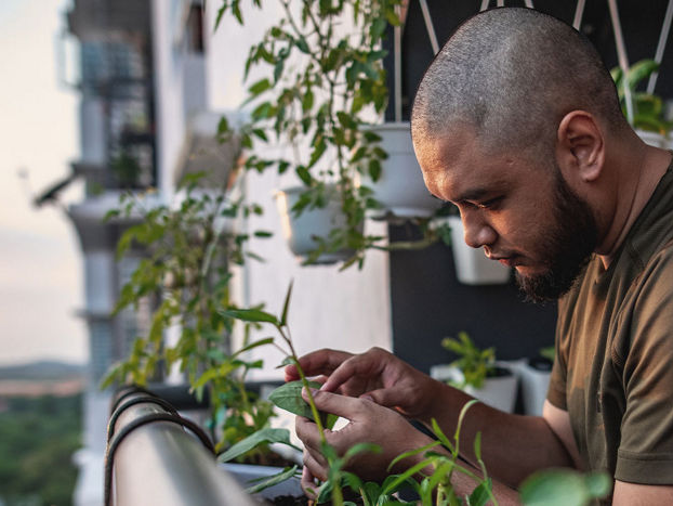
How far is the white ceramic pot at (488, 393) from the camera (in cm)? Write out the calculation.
Edge pixels: (432, 367), (516, 403)
Real span: about 16.9 cm
Span in pixels = sqrt((516 - 432)^2 + (403 - 367)^2) = 91 px
Focal length: about 790 px
Depth = focal length * real span / span in pixels = 790 * 16.9 / 91 = 146.7 cm
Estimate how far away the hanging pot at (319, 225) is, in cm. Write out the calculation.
Edge pixels: (303, 186), (323, 265)
Real span: about 14.6 cm
Span in pixels = sqrt((323 - 303)^2 + (265 - 186)^2) = 81 px
Depth = focal length * real span / span in pixels = 790 * 14.6 / 81 = 142.4 cm
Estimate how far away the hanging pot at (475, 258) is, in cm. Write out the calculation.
Edge pixels: (446, 220), (507, 282)
Real span: about 16.3 cm
Span in pixels = sqrt((507 - 446)^2 + (282 - 220)^2) = 87 px
Depth = focal length * real span / span in pixels = 790 * 16.3 / 87 = 148.0 cm
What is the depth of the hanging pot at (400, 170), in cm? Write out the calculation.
Edge pixels: (375, 124), (416, 217)
Real span: about 16.4 cm
Span in pixels = sqrt((416 - 375)^2 + (217 - 124)^2) = 102 px
Depth = focal length * real span / span in pixels = 790 * 16.4 / 102 = 127.0 cm
